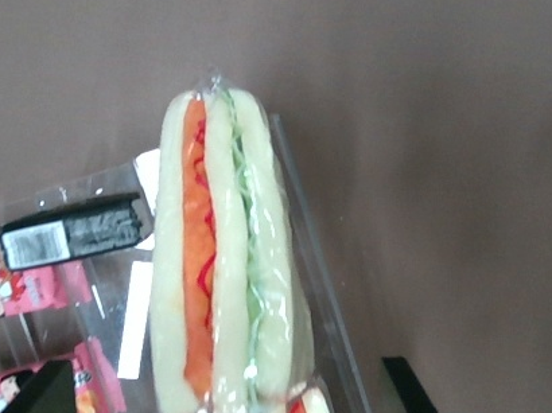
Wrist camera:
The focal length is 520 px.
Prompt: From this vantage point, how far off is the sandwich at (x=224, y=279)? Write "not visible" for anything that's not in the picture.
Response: Looks like 22.2 cm.

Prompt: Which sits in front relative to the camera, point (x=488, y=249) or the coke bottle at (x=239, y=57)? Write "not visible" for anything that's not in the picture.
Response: not visible

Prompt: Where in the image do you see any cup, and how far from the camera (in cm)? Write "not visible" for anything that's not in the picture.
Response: not visible

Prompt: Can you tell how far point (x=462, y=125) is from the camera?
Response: That's 41.0 cm.

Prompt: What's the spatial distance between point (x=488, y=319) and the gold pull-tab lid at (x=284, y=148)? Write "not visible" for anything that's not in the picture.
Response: not visible

